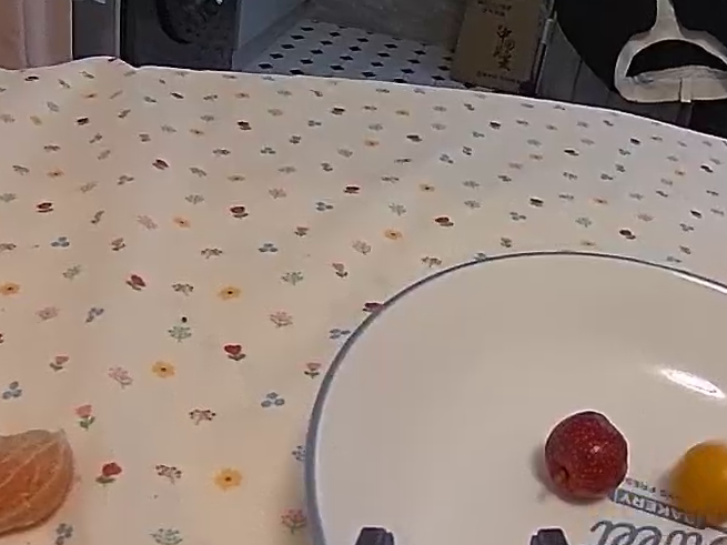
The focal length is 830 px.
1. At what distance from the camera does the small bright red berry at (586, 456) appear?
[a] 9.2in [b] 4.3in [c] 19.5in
[a]
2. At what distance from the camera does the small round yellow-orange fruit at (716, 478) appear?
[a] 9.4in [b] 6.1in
[a]
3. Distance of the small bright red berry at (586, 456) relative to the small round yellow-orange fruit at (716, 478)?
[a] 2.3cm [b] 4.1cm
[b]
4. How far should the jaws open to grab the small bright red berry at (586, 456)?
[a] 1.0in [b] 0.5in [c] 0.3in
[a]
